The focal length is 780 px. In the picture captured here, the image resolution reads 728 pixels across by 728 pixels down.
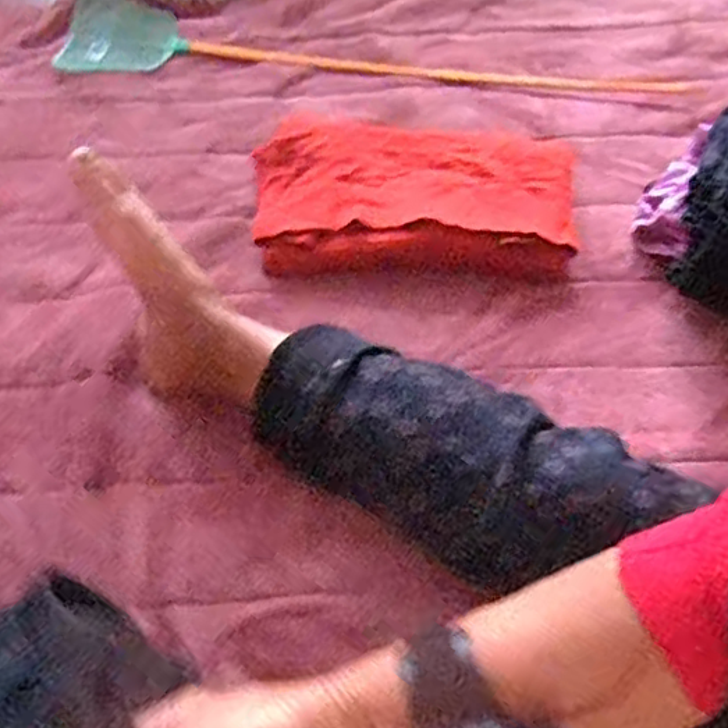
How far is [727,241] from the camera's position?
72.5 centimetres

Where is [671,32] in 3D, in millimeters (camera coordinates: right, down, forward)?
(380, -409, 976)

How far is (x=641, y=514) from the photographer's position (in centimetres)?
50.9

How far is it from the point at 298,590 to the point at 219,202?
412 mm

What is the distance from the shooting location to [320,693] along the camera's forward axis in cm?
35.1

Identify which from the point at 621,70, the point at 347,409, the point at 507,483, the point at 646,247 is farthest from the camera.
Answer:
the point at 621,70

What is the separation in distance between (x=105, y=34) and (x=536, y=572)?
825mm

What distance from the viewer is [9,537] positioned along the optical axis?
2.009 feet

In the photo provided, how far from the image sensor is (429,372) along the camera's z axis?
0.604 metres

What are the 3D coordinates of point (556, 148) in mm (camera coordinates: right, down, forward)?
(205, -230, 838)

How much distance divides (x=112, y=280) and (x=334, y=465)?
0.925 feet

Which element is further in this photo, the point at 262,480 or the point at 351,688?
the point at 262,480

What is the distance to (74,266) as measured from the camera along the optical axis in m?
0.748

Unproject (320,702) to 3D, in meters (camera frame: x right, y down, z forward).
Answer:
(-0.019, 0.152, 0.347)

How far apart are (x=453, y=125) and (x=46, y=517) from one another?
1.918ft

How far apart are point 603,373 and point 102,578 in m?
0.461

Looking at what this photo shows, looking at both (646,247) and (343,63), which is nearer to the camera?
(646,247)

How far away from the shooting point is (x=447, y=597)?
55.3 centimetres

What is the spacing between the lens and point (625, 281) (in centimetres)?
75.8

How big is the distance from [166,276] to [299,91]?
37.6 cm

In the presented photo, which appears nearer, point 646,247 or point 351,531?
point 351,531

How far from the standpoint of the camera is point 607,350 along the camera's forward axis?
2.372 ft

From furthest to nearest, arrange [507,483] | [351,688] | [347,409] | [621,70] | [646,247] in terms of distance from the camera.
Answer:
[621,70]
[646,247]
[347,409]
[507,483]
[351,688]
